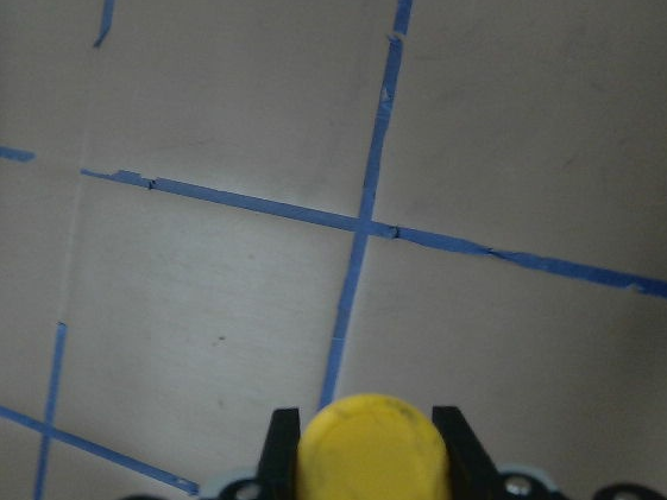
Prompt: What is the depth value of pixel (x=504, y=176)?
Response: roughly 36.6 cm

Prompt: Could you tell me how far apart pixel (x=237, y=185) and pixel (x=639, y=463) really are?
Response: roughly 33.4 cm

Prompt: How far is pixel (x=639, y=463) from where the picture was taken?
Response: roughly 35.5 cm

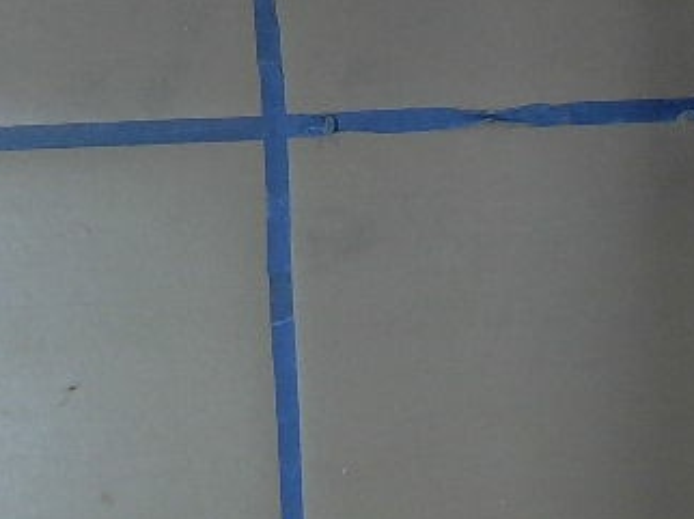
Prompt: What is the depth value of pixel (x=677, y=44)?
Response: roughly 43.2 cm

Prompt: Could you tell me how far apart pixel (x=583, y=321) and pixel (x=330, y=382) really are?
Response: roughly 11.6 cm

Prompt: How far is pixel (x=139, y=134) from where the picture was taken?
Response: roughly 42.4 cm

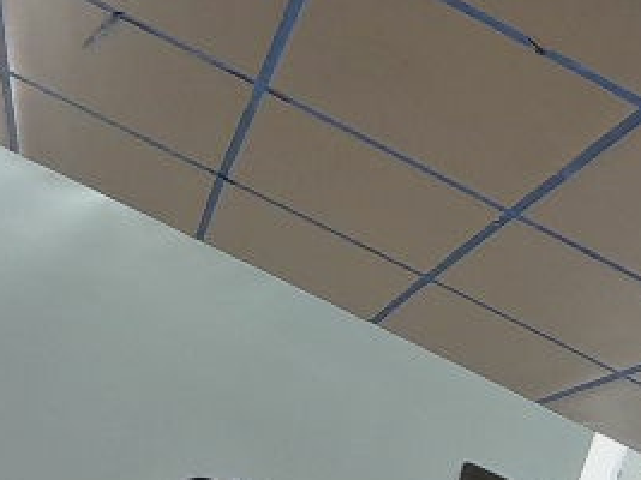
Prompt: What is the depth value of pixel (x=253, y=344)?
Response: roughly 243.0 cm

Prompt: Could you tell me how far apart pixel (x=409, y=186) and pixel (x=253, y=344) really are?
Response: roughly 148.9 cm

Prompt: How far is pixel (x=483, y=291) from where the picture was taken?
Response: roughly 113.4 cm

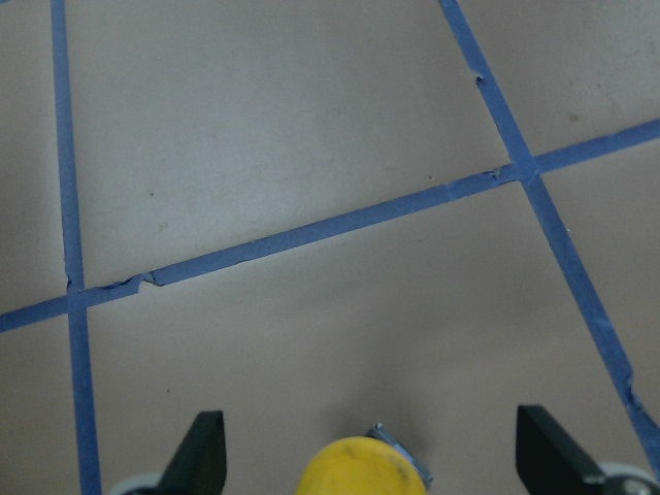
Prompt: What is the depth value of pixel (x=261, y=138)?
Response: roughly 26.9 cm

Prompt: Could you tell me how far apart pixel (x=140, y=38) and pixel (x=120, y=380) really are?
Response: roughly 21.3 cm

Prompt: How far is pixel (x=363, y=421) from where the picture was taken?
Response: roughly 21.3 cm

